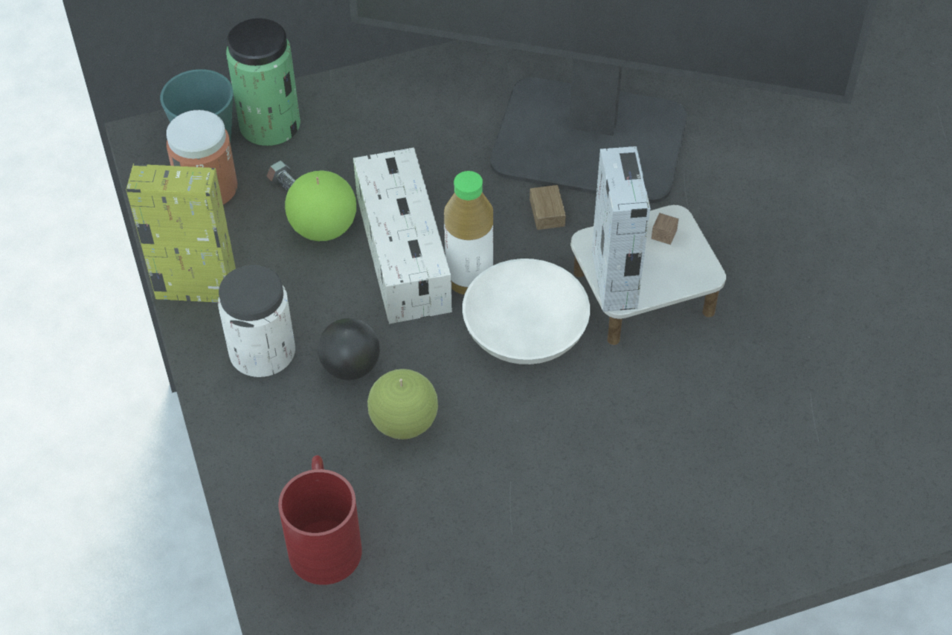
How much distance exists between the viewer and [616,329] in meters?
1.701

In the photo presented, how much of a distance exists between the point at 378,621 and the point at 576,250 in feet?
1.544

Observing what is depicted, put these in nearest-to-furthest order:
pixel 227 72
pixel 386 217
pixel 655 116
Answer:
pixel 386 217
pixel 655 116
pixel 227 72

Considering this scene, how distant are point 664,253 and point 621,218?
18.2cm

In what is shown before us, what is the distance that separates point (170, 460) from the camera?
2617 mm

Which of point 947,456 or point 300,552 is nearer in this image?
point 300,552

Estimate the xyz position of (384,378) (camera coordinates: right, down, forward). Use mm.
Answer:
(-94, 63, 1622)

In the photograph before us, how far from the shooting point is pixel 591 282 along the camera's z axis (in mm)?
1700

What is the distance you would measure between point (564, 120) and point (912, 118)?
1.410ft

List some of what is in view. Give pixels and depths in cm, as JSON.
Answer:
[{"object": "mug", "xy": [318, 512], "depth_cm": 157.1}]

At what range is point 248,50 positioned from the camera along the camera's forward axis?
1.798 m

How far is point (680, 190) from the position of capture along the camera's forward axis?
1.861m

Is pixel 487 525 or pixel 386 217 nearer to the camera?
pixel 487 525

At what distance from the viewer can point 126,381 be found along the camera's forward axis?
8.907 ft

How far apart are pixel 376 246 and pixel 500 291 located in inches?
5.85

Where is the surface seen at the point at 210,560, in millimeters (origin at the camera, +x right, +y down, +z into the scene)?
(-425, 388, 2502)

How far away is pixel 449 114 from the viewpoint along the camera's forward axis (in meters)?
1.940

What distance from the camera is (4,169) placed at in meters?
3.021
